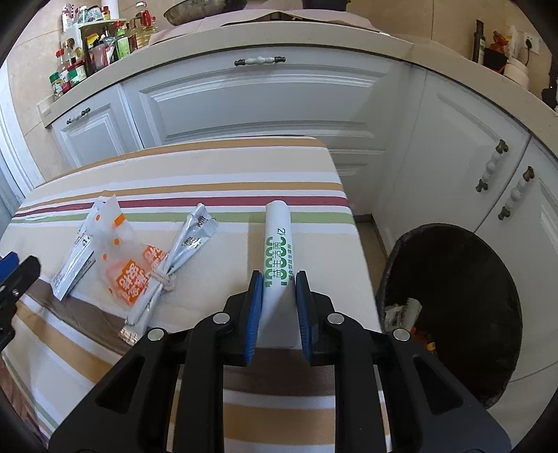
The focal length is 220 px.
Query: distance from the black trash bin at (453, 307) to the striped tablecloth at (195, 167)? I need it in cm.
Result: 45.4 cm
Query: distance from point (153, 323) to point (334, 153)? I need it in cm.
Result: 64.7 cm
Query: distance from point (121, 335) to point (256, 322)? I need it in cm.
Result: 10.5 cm
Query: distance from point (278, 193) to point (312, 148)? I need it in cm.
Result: 9.6 cm
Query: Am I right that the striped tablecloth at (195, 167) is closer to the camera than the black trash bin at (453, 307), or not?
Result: yes
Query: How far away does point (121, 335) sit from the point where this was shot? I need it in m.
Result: 0.103 m
